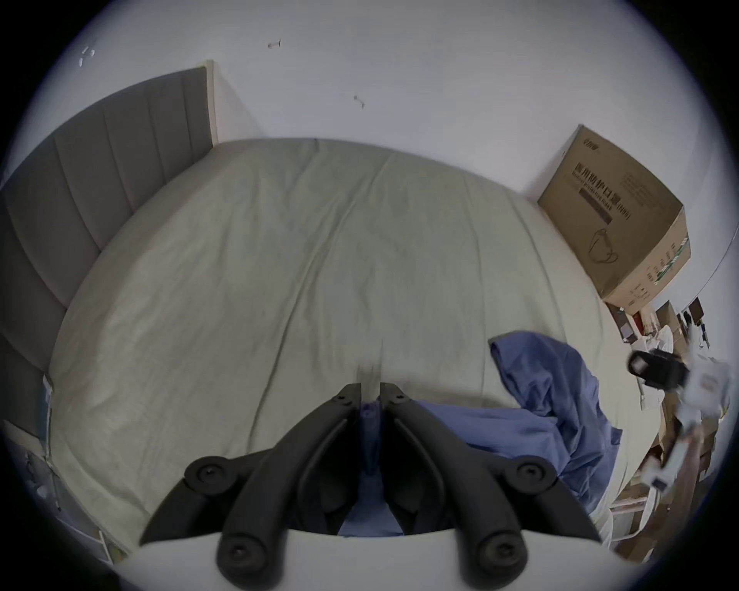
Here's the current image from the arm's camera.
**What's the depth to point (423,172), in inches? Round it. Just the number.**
24

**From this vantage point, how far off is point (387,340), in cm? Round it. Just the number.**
26

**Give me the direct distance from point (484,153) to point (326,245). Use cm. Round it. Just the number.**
82

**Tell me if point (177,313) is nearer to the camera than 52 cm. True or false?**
True

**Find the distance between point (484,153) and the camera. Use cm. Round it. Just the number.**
69

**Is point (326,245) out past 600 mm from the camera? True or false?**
False

